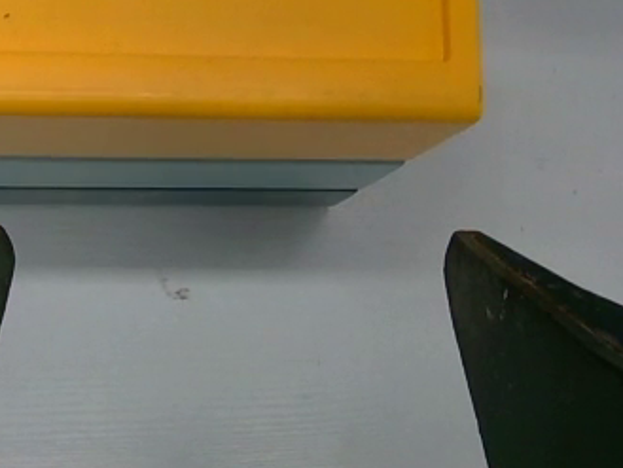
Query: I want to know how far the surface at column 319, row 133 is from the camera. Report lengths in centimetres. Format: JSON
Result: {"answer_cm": 19.7}
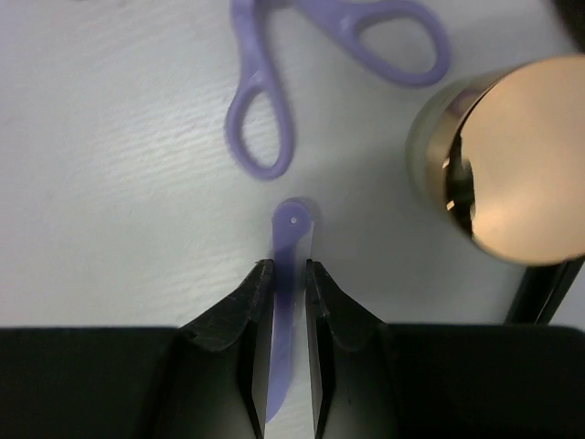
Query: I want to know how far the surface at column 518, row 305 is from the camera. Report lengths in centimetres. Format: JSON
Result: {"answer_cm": 14.4}
